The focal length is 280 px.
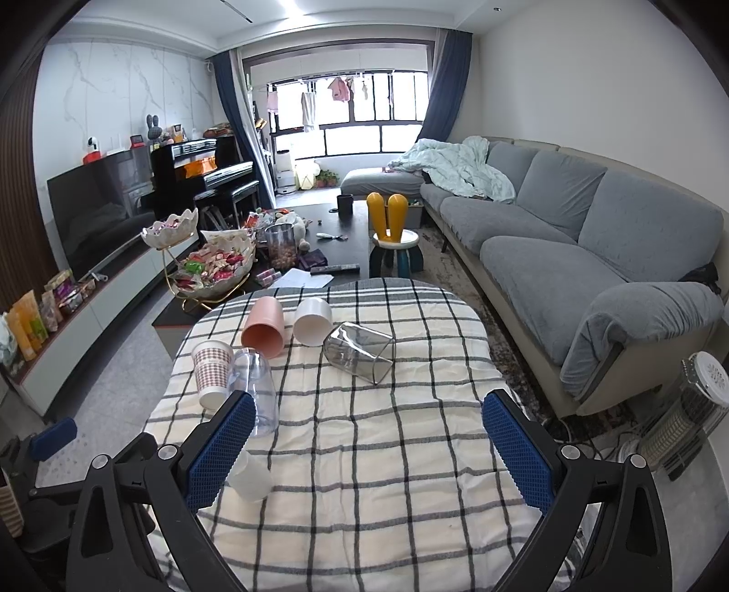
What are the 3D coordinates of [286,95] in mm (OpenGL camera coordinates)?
(-1284, 3431, -3293)

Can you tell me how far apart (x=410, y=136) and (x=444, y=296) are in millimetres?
4632

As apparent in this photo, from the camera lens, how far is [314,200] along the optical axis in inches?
142.29

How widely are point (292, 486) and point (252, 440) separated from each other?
0.09 meters

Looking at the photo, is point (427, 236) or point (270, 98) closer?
point (427, 236)

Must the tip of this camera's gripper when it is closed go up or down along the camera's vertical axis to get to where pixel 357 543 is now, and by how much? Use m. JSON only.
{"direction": "down", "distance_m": 0.203}

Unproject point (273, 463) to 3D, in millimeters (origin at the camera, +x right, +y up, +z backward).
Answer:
(-118, -187, -300)

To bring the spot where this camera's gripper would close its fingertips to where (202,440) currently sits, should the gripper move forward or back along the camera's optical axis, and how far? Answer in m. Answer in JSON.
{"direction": "back", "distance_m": 0.057}

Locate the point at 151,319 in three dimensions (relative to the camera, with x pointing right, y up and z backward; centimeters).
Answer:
(-141.2, -4.3, -143.3)

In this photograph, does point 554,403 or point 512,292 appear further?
point 512,292

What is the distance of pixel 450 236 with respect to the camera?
1.70 meters

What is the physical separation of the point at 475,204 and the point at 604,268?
33.78 inches

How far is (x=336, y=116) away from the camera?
3.77m

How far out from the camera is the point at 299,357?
45.7 cm

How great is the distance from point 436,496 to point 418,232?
2273mm

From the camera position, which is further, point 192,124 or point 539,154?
point 192,124

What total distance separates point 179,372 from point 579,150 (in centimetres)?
223.0

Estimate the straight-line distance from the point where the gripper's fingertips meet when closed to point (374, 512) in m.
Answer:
0.22

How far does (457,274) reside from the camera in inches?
65.72

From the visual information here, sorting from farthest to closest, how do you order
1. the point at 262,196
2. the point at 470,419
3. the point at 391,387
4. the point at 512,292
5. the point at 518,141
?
the point at 262,196 → the point at 518,141 → the point at 512,292 → the point at 391,387 → the point at 470,419

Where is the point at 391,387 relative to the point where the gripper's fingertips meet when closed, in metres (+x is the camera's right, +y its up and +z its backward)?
(0.032, -0.071, -0.270)

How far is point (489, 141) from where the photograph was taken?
228.1 cm

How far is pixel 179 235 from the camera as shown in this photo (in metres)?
0.63

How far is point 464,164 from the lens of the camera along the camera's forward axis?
80.97 inches

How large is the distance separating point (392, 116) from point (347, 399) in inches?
190.87

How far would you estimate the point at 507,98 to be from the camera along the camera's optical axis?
6.333 ft

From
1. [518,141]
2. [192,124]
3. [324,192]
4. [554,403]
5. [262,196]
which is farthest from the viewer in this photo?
[324,192]
